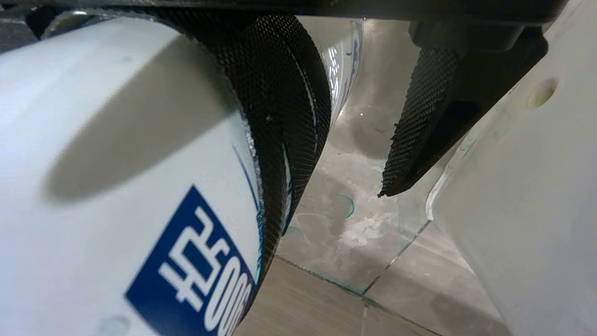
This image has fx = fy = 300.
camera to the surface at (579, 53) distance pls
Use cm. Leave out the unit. 16
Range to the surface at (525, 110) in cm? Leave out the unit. 18
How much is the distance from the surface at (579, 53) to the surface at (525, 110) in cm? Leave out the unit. 4
